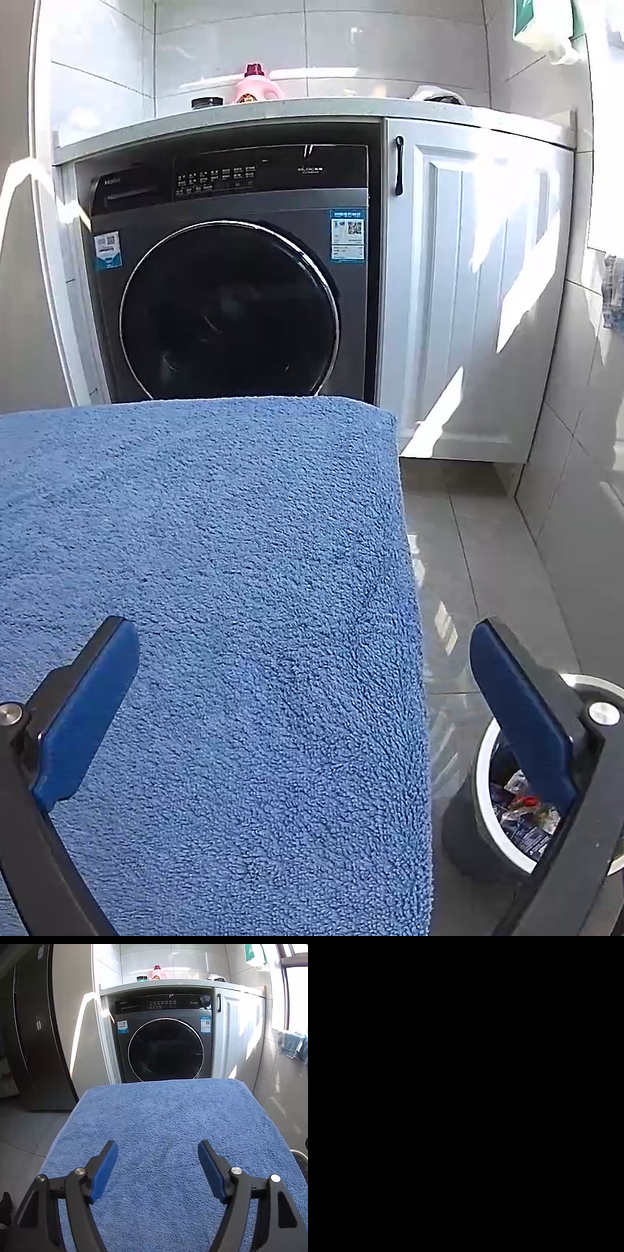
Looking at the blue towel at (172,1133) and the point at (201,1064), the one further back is the point at (201,1064).
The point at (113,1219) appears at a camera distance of 165 millimetres.
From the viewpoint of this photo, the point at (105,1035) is 853 millimetres away.
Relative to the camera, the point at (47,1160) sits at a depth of 260 millimetres.
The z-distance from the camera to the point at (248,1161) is 223 millimetres.
